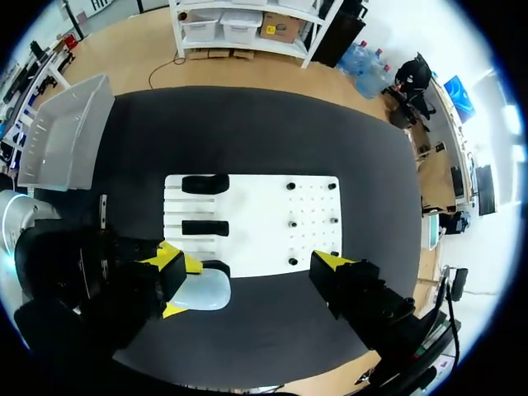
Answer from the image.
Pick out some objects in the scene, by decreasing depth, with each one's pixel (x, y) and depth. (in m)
1. cardboard box: [247, 54], 1.174 m
2. white shelf: [297, 49], 1.136 m
3. white pegboard: [276, 222], 0.265 m

